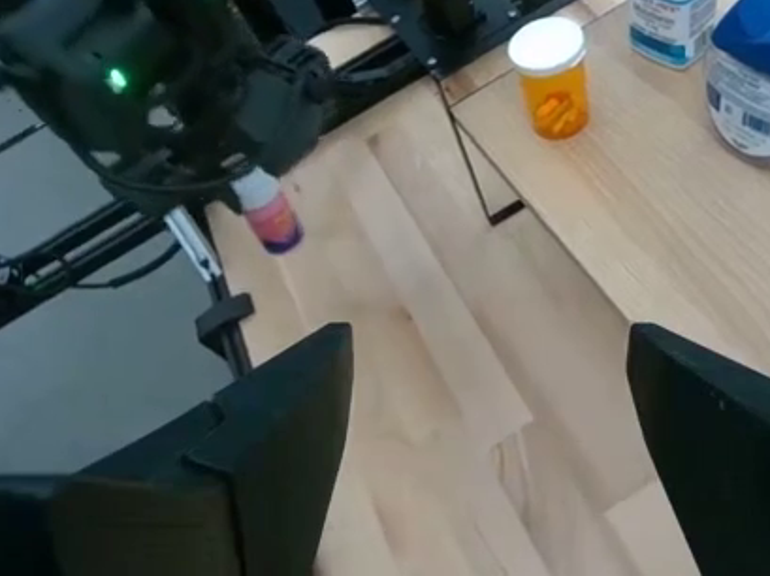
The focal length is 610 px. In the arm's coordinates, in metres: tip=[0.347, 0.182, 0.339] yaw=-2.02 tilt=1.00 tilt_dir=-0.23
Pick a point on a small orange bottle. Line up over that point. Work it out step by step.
Small orange bottle: pixel (546, 49)
Where the gripper would land: (634, 572)
Offset right in the image ≈ 0.009 m (measured in the arm's xy plane; from this camera angle, the point appears left of the landing spot)
Offset up in the image ≈ 0.251 m
Image right, in the arm's axes = (cos(yaw), sin(yaw)) = (cos(-2.02), sin(-2.02)) = (-0.434, -0.901)
Image up, in the arm's axes = (-sin(yaw), cos(yaw)) = (0.901, -0.434)
Move = offset right × image right + offset up × image up = 0.009 × (-0.434, -0.901) + 0.251 × (0.901, -0.434) = (0.222, -0.117) m
New position = tip + move = (0.347, 0.182) + (0.222, -0.117) = (0.569, 0.065) m
Length of the move = √(0.222² + (-0.117)²) = 0.251 m
Lined up before the move (within 0.02 m)? 0.251 ≥ 0.02, so no
